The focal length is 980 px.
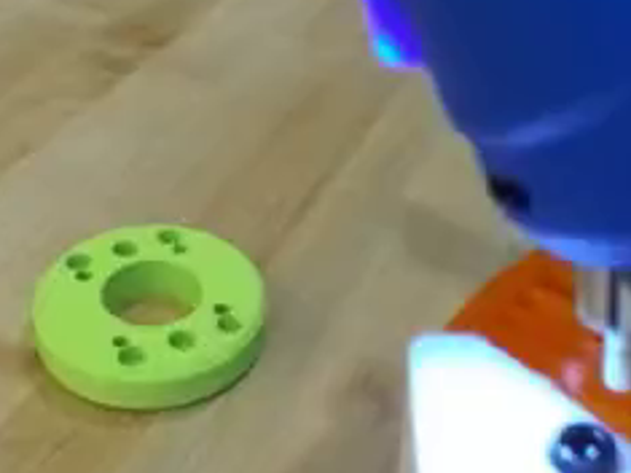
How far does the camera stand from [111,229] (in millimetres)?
437

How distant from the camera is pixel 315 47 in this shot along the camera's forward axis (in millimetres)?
582

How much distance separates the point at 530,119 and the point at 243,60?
485 millimetres

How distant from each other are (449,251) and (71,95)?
0.221 meters

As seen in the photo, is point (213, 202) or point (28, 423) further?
point (213, 202)

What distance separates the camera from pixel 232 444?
1.146ft

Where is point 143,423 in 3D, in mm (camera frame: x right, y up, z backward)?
(-61, -66, -354)

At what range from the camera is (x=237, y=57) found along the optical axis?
22.29 inches

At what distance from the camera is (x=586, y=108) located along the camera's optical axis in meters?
0.087

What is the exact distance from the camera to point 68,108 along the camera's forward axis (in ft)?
1.674

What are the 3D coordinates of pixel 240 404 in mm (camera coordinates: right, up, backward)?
(-27, -62, -364)

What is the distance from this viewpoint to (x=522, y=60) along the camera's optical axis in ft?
0.288

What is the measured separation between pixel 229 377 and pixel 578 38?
297 millimetres

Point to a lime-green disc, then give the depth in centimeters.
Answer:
[151,315], 39.3 centimeters

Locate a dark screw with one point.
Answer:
[584, 450]

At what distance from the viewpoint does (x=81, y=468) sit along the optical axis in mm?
337

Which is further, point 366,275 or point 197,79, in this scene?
point 197,79

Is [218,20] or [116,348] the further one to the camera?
[218,20]
